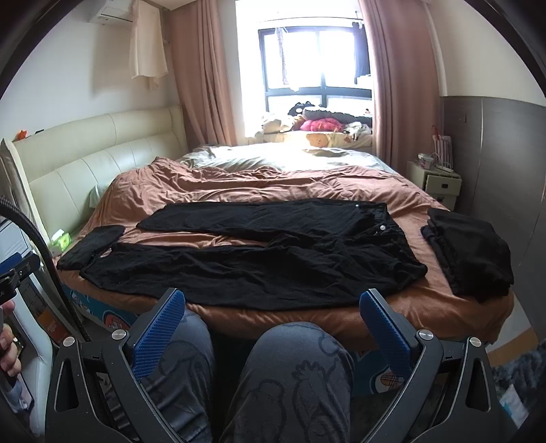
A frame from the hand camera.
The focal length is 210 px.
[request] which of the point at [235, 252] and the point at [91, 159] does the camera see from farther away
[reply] the point at [91, 159]
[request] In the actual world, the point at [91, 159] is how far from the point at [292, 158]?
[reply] 1171 mm
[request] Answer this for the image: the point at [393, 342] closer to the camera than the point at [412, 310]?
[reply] yes
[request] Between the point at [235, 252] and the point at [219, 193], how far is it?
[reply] 448 mm
